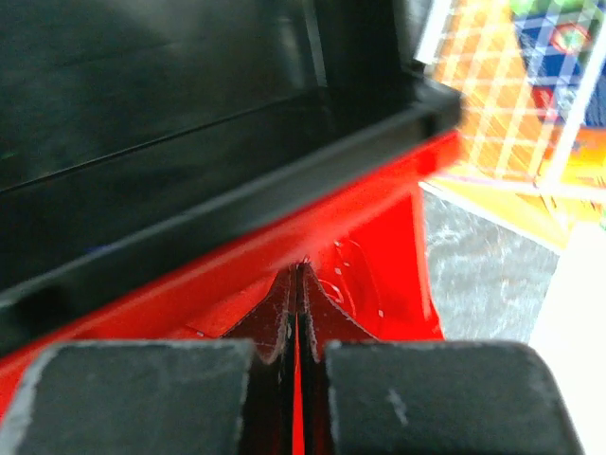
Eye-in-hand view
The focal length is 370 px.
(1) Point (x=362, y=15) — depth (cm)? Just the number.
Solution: 13.4
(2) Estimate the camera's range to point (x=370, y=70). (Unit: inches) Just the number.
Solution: 5.6
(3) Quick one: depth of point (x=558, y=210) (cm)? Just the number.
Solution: 32.8
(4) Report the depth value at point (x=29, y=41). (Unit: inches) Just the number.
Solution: 4.1
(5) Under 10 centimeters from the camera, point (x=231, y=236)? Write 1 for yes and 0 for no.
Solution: 1
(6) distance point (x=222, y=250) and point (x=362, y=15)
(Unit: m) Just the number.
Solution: 0.107
